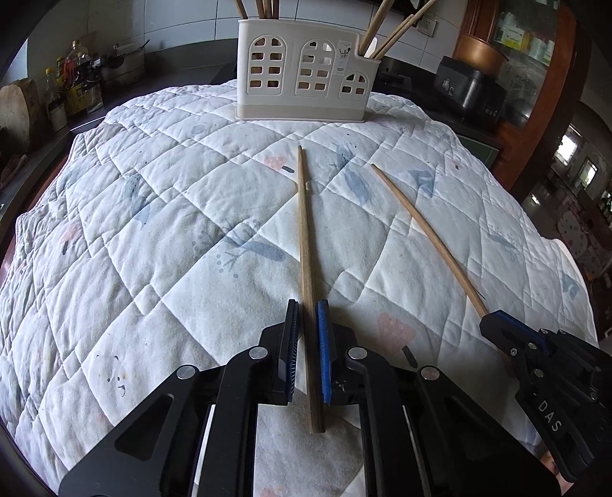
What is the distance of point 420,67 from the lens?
33.59 inches

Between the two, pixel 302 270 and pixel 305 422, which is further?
pixel 302 270

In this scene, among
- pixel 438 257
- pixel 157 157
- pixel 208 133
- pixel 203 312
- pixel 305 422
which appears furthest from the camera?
pixel 208 133

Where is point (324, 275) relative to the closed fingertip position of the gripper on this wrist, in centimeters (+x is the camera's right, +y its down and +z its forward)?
(1.0, -1.8, 1.5)

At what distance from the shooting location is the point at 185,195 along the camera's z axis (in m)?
0.172

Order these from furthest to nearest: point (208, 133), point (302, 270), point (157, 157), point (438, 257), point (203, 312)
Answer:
point (208, 133) → point (157, 157) → point (438, 257) → point (302, 270) → point (203, 312)

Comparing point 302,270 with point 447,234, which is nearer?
point 302,270

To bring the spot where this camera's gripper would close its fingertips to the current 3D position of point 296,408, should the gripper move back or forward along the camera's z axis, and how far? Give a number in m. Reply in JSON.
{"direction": "back", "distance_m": 0.036}

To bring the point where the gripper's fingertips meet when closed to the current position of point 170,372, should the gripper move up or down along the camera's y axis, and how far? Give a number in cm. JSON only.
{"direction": "down", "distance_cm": 2.9}

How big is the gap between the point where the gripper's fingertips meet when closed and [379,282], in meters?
0.050

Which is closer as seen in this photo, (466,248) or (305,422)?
(305,422)

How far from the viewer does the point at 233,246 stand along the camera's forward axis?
0.149 metres

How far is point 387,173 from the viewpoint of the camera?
0.769 ft

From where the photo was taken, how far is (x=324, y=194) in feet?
0.634

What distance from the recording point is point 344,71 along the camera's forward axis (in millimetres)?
245

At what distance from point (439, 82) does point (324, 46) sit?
0.850 m

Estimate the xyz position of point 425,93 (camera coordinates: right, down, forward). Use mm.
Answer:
(534, -705, 815)

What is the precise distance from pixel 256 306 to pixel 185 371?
0.207 ft

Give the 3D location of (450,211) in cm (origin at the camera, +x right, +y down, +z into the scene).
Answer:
(14.7, -3.8, 21.2)

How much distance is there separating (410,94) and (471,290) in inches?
33.72

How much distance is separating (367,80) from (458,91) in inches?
28.43

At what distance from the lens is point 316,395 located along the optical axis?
98mm

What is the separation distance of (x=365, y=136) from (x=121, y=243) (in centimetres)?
30.3

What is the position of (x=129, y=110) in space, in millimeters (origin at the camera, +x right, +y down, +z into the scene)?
(-358, -274, 307)

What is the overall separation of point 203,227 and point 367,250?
0.383ft

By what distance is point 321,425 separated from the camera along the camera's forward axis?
0.289 ft

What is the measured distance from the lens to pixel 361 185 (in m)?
0.210
